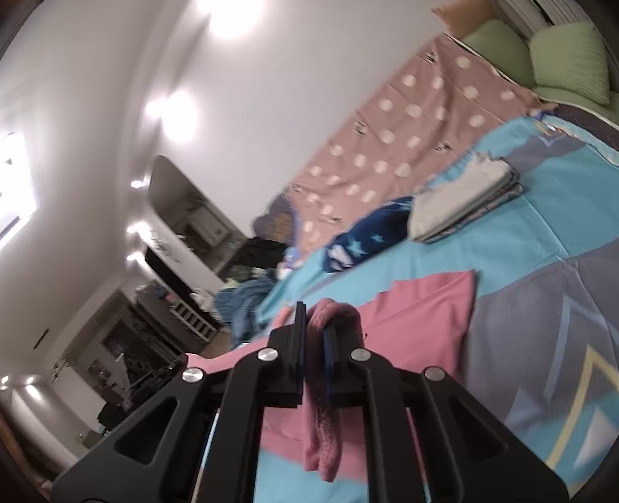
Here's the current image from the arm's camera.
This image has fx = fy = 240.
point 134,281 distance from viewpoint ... 404 centimeters
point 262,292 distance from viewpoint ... 125 centimeters
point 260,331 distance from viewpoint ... 116 centimeters
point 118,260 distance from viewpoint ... 352 centimeters
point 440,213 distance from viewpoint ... 37 centimeters
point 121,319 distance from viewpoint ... 388 centimeters
